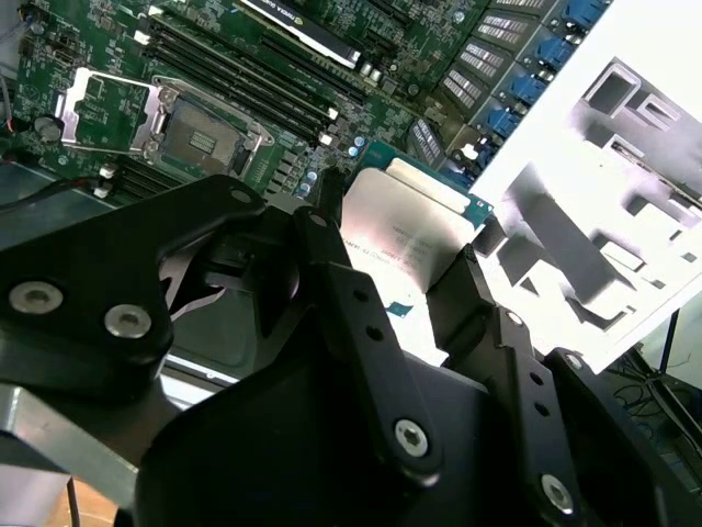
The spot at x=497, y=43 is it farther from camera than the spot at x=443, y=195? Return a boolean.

True

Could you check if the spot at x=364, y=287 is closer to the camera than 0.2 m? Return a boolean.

True

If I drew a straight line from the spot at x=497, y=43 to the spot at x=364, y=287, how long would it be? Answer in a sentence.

The vector from the spot at x=497, y=43 to the spot at x=364, y=287 has a length of 0.230 m.

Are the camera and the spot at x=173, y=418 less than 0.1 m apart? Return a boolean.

True

